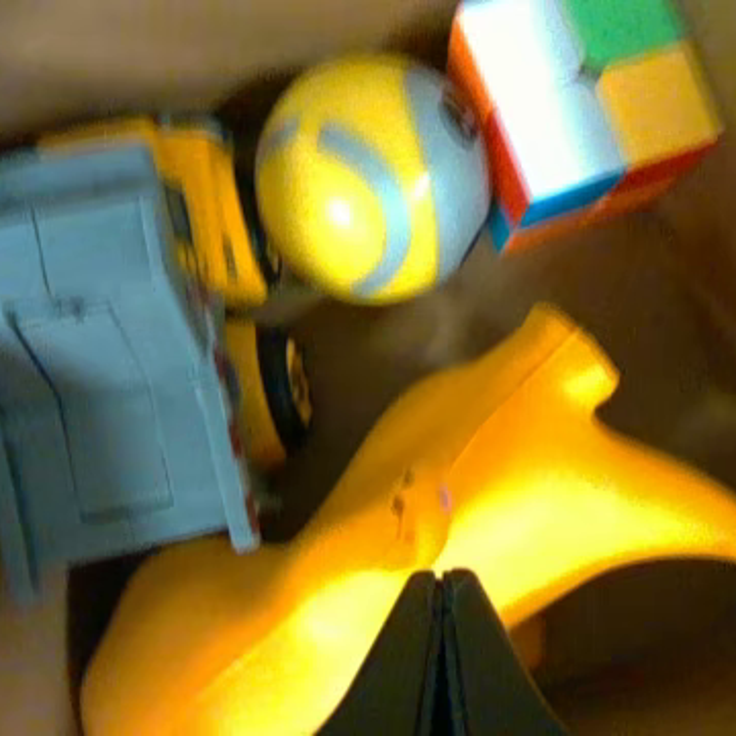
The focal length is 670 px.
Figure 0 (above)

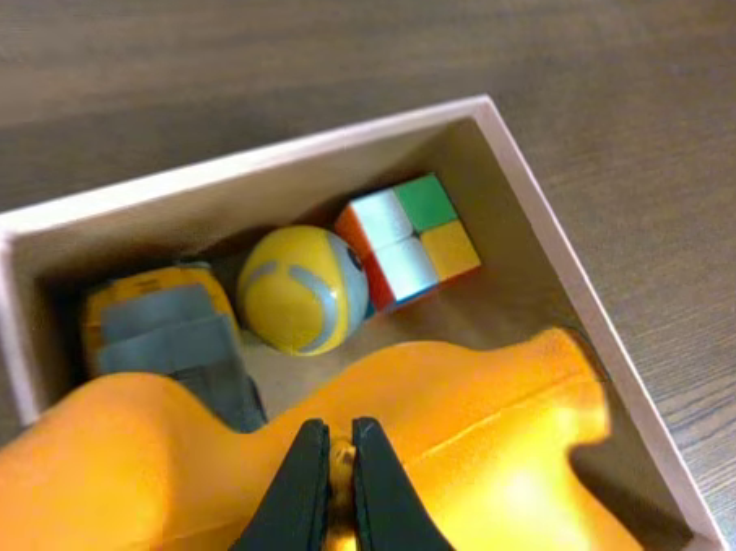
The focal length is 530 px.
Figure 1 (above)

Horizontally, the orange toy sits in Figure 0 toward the right.
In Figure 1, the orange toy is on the left.
